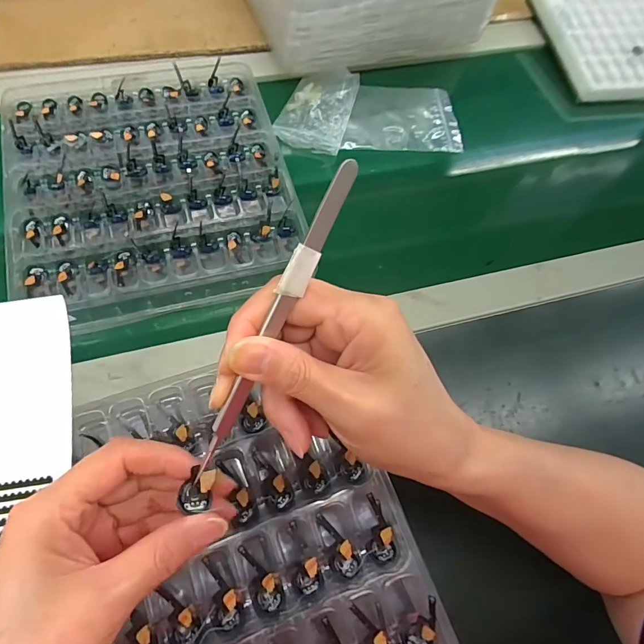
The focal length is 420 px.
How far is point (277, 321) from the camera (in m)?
0.172
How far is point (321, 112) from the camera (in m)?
0.462
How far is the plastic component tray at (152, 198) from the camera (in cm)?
39.5
